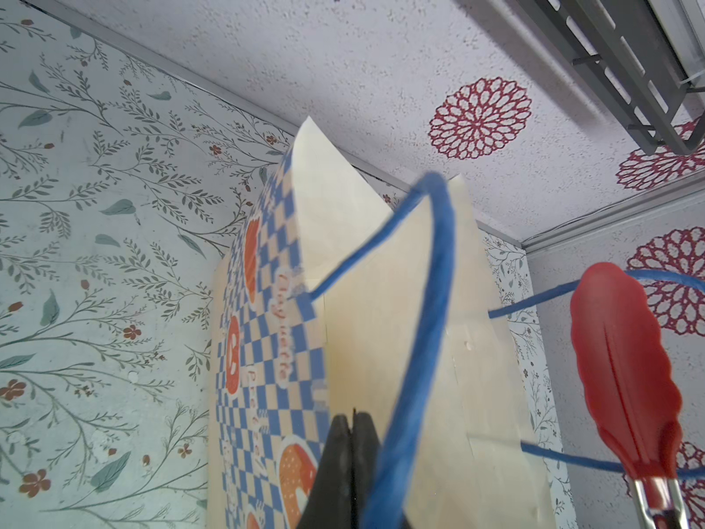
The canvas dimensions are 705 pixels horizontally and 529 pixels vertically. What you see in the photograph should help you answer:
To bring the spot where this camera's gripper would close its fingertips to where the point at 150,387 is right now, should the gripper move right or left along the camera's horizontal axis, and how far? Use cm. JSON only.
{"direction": "left", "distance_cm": 20.9}

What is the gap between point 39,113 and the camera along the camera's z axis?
327 millimetres

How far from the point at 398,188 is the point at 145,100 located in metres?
0.44

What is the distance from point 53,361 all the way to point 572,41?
1.967 ft

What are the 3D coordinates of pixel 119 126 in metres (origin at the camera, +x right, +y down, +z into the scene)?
(-0.289, -0.160, 0.366)

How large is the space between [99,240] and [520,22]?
575 millimetres

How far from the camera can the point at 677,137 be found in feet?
1.23

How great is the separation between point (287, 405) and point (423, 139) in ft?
1.77

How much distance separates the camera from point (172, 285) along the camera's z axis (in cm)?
34.6

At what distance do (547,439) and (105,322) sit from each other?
816 millimetres

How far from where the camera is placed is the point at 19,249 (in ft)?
0.94

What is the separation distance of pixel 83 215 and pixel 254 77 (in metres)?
0.30

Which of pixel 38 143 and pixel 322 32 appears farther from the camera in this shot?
pixel 322 32

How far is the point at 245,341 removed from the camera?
8.37 inches

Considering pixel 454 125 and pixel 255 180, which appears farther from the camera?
pixel 454 125

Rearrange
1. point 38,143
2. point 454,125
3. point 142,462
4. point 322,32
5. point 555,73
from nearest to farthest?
point 142,462, point 38,143, point 322,32, point 555,73, point 454,125

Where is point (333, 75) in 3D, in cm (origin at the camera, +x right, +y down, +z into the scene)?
(-3.0, -28.0, 46.5)

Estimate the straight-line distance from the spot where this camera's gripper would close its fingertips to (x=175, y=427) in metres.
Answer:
0.30

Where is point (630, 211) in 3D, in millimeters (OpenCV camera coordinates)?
(652, -116, 684)

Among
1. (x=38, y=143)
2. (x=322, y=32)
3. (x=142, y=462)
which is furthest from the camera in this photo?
(x=322, y=32)

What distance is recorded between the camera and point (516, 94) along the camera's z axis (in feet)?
1.58

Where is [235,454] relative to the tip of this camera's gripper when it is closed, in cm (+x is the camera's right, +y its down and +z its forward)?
(-8.9, 8.6, 13.4)

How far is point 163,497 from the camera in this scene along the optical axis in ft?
0.95

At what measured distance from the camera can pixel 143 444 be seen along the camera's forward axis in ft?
0.96

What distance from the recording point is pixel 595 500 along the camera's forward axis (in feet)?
2.10

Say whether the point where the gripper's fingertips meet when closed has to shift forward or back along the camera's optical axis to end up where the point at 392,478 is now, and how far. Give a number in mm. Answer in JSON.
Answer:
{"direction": "back", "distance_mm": 28}

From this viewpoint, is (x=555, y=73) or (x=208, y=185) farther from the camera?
(x=555, y=73)
